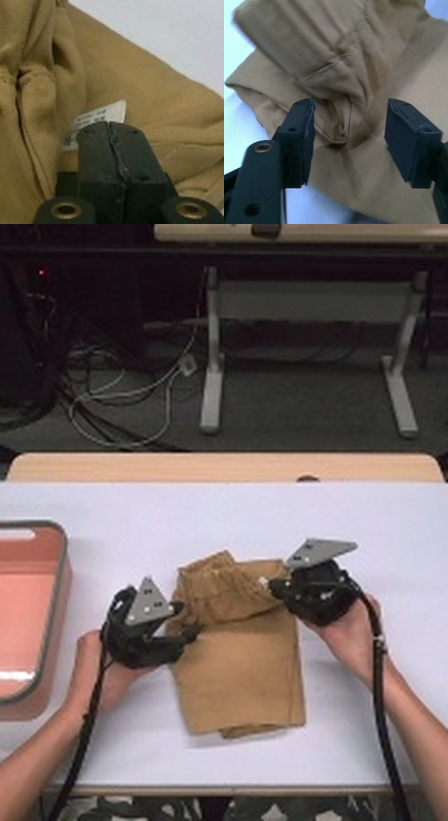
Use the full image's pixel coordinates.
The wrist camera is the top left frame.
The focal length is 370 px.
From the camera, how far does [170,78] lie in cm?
17.1

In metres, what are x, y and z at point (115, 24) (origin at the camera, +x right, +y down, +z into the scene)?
(0.001, -0.050, 0.215)

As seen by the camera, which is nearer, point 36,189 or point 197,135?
point 36,189

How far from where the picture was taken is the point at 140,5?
22.7 cm

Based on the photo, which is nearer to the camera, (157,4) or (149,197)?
(149,197)

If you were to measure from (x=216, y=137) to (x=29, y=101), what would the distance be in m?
0.075

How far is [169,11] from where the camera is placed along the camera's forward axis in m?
0.228

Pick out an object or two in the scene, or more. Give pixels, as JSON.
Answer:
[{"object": "white label", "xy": [96, 113]}]

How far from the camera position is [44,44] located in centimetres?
10.1

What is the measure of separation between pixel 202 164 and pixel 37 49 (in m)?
0.077

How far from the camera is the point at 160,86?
168 millimetres

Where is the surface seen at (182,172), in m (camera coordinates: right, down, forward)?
(0.026, 0.023, 0.138)

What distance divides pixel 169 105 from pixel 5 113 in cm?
8.3

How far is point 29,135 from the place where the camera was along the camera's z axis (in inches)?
3.84

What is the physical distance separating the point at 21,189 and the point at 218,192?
0.073m

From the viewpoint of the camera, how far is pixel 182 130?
0.144 metres

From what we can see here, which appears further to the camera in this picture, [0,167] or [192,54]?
[192,54]

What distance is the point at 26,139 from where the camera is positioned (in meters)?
0.099
